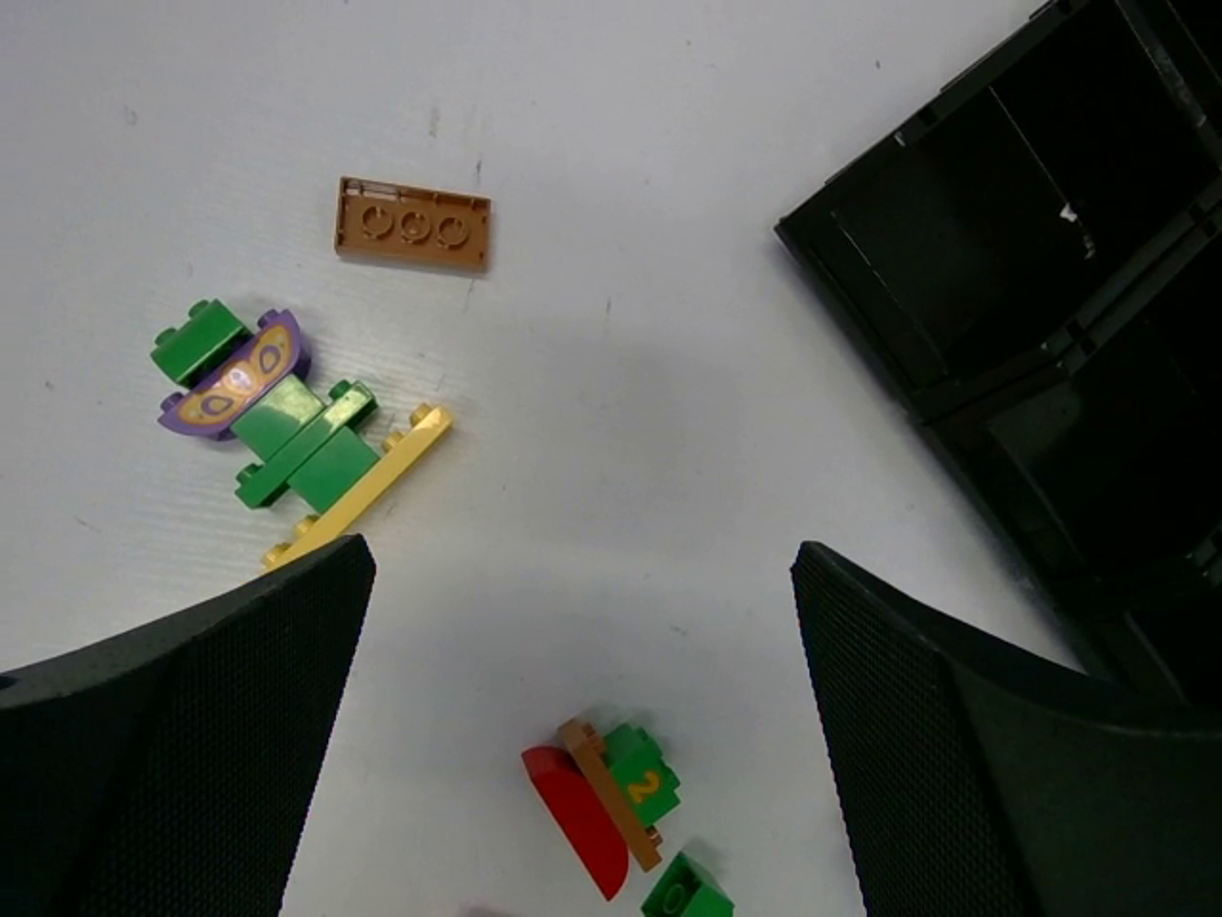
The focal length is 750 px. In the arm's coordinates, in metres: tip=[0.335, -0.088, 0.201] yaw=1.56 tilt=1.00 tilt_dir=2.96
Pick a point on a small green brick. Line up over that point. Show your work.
Small green brick: pixel (188, 352)
Where the gripper would land: (488, 541)
Error right in the image ≈ -0.116 m
Error up in the image ≈ 0.068 m
Image right, in the arm's axes = (cos(yaw), sin(yaw)) = (cos(1.56), sin(1.56)) = (0.011, 1.000)
Image up, in the arm's axes = (-sin(yaw), cos(yaw)) = (-1.000, 0.011)
Move = error right * image right + error up * image up = -0.116 * (0.011, 1.000) + 0.068 * (-1.000, 0.011) = (-0.069, -0.115) m
Goal = tip + move = (0.335, -0.088) + (-0.069, -0.115) = (0.266, -0.203) m
Distance to move = sqrt((-0.069)^2 + (-0.115)^2) = 0.134 m
Lined up before moving (within 0.02 m)? 0.134 >= 0.02, so no
